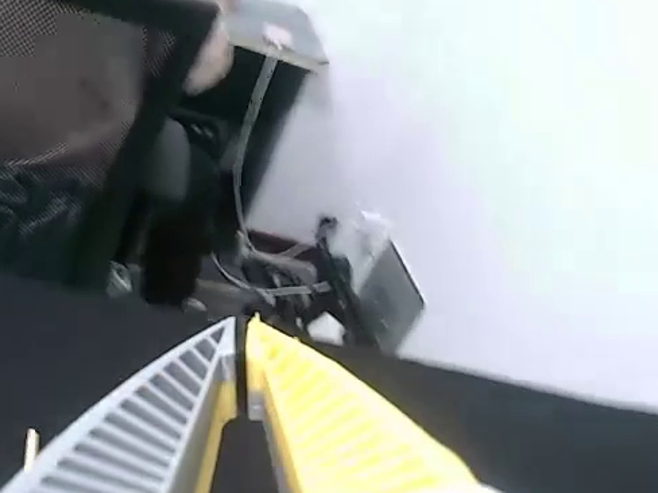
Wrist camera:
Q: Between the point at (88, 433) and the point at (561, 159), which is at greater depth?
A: the point at (561, 159)
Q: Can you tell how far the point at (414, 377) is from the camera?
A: 58.3 cm
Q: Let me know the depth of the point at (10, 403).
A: 38.0 cm
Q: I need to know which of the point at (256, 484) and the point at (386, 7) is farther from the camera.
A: the point at (386, 7)
